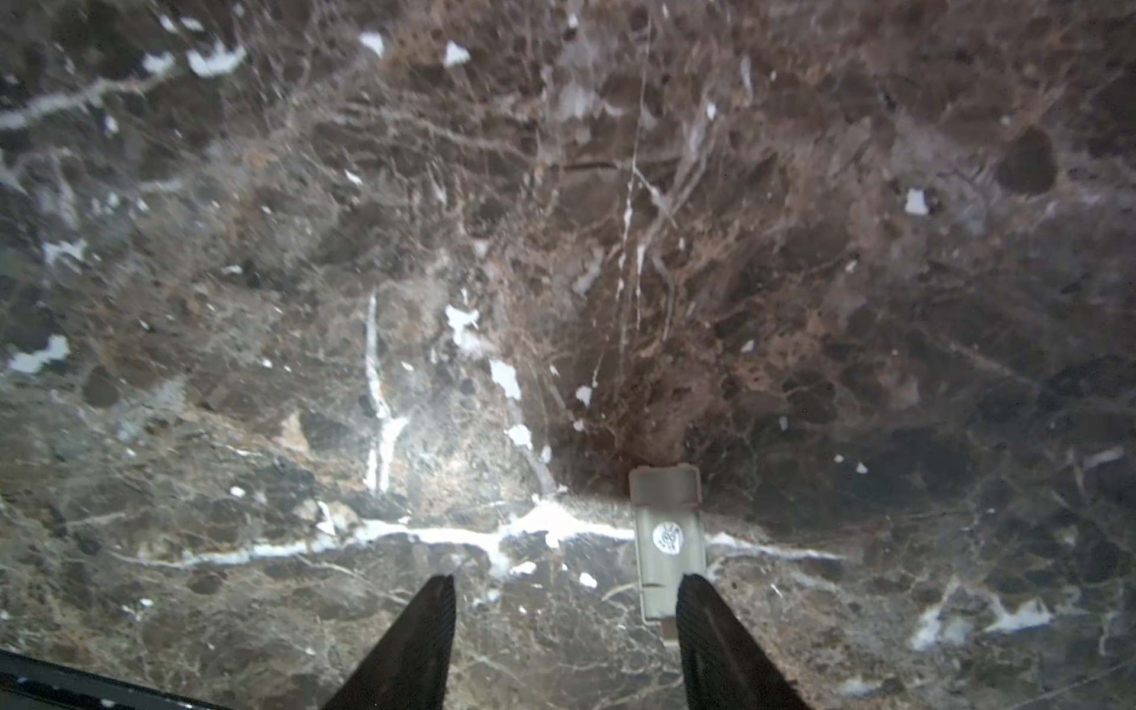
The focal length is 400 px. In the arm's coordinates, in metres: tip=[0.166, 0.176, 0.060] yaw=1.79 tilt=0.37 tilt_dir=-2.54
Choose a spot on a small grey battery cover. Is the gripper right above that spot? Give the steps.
Small grey battery cover: at (668, 541)
Spot straight below the gripper: (579, 496)
Offset right in the image ≈ 0.031 m
Offset up in the image ≈ -0.013 m
Image right, in the arm's axes = (cos(yaw), sin(yaw)) = (cos(1.79), sin(1.79)) = (-0.217, 0.976)
Image up, in the arm's axes = (-sin(yaw), cos(yaw)) = (-0.976, -0.217)
Move = offset right × image right + offset up × image up = 0.031 × (-0.217, 0.976) + (-0.013) × (-0.976, -0.217) = (0.006, 0.033) m
Target = tip + move = (0.166, 0.176) + (0.006, 0.033) = (0.172, 0.209) m
Length of the move = √(0.006² + 0.033²) = 0.034 m
Lined up (within 0.02 m)? 0.034 ≥ 0.02, so no
